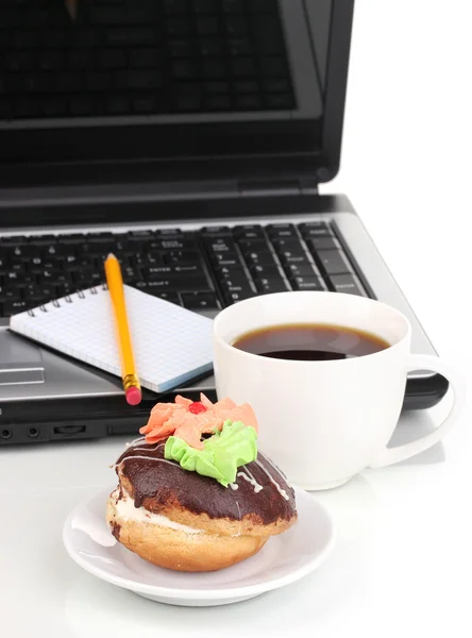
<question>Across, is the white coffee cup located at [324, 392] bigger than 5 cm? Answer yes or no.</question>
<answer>yes</answer>
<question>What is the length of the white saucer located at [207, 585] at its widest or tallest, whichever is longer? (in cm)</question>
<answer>13.1 cm</answer>
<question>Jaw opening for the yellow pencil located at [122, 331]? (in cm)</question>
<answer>0.7 cm</answer>
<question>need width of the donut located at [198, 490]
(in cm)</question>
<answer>9.1 cm</answer>
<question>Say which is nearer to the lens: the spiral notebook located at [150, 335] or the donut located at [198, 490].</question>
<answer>the donut</answer>
